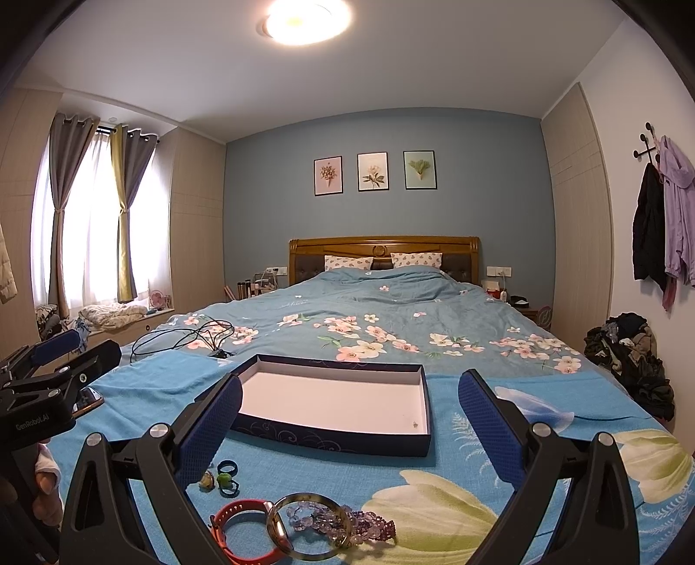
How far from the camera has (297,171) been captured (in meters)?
2.517

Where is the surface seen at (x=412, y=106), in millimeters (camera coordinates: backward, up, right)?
(-2082, 1937, 636)

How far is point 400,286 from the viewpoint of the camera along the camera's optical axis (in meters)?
1.883

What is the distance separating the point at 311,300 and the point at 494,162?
2166 mm

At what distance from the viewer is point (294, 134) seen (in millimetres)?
2447

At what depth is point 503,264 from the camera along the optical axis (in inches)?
85.65

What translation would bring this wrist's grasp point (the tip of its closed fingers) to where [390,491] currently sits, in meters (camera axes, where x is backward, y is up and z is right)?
(-0.069, -0.139, 0.037)

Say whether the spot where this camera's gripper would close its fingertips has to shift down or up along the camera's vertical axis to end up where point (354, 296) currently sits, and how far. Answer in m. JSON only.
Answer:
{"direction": "up", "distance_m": 0.061}

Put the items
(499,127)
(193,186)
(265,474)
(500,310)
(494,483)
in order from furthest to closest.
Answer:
(193,186), (499,127), (500,310), (265,474), (494,483)

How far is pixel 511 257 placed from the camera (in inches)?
84.27

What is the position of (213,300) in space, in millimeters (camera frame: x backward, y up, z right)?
(-2764, 10, -1547)

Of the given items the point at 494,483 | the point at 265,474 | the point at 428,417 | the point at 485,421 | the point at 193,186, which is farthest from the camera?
the point at 193,186

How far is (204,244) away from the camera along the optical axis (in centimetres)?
258.8

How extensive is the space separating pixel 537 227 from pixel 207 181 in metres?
3.490

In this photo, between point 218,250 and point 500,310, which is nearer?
point 500,310

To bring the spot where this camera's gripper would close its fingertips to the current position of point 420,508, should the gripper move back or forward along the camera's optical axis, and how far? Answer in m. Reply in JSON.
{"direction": "forward", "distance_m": 0.044}

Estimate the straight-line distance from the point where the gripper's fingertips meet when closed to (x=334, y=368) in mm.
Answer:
322

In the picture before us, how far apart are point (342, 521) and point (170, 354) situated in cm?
54.7

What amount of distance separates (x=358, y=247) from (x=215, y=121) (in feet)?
6.753

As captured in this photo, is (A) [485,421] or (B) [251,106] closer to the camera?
(A) [485,421]

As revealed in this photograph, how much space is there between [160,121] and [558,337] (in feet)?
14.388

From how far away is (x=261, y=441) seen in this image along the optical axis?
27.1 centimetres

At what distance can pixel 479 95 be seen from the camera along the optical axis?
167.8 centimetres

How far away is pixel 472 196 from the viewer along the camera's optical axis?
2.142 m

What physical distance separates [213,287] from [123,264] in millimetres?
1130

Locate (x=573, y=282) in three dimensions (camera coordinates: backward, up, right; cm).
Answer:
(-168.7, 15.7, 193.2)

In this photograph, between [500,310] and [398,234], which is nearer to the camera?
[500,310]
